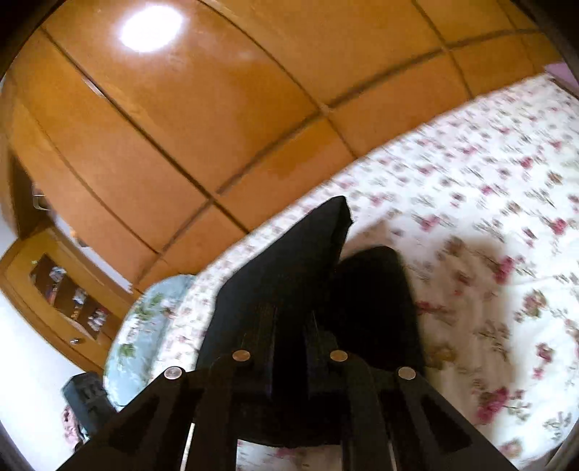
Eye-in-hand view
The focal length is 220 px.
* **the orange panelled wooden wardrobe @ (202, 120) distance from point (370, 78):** 410 millimeters
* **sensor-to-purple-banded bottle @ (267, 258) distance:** not in frame
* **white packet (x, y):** white packet not visible
